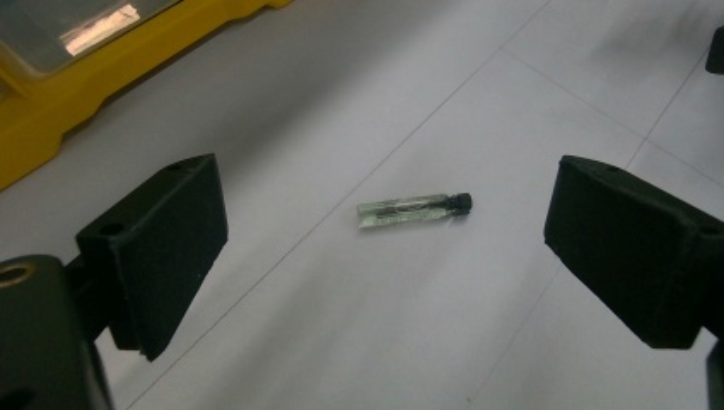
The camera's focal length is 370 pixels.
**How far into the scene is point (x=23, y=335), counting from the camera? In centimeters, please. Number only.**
4.8

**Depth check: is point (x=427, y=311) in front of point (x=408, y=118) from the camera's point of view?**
yes

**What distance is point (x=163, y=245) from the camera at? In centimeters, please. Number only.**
7.2

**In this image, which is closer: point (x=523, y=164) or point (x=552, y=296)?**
point (x=552, y=296)

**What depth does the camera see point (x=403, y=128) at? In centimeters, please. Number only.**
19.0

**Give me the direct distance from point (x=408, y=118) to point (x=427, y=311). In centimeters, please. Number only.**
9.8

